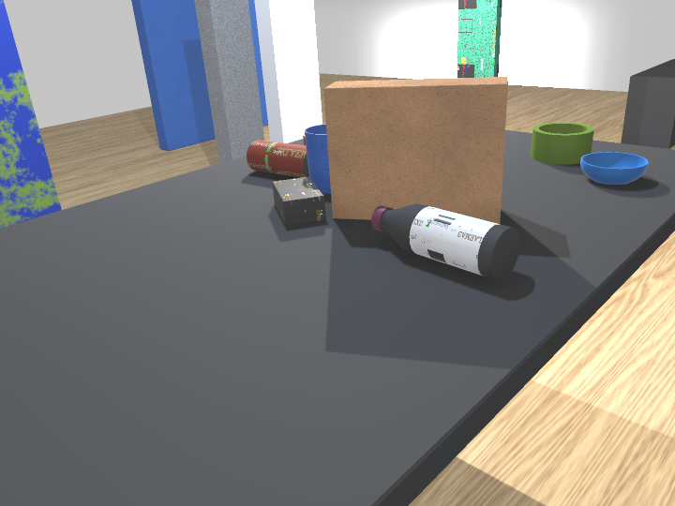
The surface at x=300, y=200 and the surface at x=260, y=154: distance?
approx. 24.9 centimetres
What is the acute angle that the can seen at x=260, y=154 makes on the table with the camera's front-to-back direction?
approx. 53°
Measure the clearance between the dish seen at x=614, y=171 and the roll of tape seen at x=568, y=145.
approx. 4.4 centimetres
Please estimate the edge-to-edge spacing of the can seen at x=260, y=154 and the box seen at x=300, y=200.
approx. 7.9 centimetres
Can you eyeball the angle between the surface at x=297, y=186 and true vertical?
approx. 90°
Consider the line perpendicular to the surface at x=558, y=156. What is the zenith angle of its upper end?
approx. 90°
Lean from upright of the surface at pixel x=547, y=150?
approx. 0°
